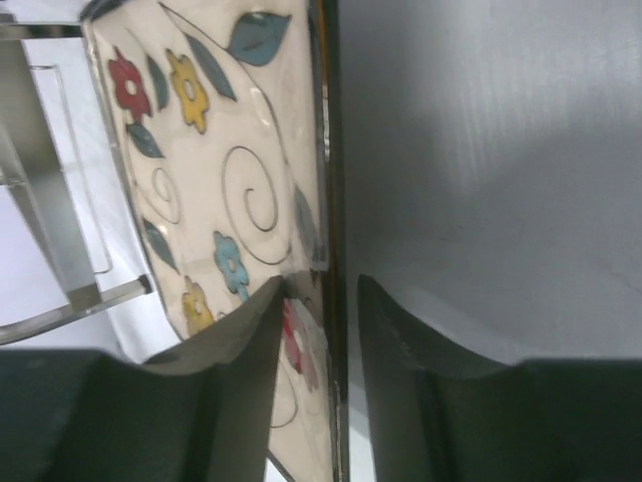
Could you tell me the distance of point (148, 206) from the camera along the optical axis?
0.894 ft

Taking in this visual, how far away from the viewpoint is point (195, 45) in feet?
0.474

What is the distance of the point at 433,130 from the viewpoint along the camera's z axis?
0.370 ft

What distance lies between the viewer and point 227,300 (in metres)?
0.217

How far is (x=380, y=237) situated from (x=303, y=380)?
0.202 feet

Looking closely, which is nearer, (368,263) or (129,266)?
(368,263)

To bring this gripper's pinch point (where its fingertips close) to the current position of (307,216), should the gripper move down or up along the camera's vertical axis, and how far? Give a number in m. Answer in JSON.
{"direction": "up", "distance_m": 0.026}

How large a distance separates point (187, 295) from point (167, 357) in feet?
0.645

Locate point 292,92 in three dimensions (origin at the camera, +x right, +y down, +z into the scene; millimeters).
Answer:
(-8, -41, 103)

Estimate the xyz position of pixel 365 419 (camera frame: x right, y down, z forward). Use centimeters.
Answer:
(2.1, 8.4, 19.0)

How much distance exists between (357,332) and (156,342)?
42.8 cm

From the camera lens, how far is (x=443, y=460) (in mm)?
64

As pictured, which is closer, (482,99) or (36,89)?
(482,99)

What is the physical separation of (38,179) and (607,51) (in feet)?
1.287

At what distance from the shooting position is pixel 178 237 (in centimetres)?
24.7

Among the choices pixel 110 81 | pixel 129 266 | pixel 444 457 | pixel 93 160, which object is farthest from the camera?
pixel 129 266

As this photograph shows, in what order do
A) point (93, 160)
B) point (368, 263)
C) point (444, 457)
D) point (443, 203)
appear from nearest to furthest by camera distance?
point (444, 457)
point (443, 203)
point (368, 263)
point (93, 160)

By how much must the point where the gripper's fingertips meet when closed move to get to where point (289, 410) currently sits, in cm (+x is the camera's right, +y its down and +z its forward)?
(-1.3, 5.5, 2.3)

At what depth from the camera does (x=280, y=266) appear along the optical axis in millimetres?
145

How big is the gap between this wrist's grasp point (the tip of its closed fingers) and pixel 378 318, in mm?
41

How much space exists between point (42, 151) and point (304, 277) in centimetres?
31.3

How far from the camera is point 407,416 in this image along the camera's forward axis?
3.18 inches

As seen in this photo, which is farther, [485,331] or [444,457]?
[485,331]

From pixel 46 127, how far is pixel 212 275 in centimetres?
22.0

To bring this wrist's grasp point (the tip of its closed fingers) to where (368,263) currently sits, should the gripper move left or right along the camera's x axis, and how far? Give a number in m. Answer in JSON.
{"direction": "right", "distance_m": 0.019}

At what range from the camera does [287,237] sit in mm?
133

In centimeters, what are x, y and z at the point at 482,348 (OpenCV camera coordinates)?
(5.1, 3.3, 12.6)
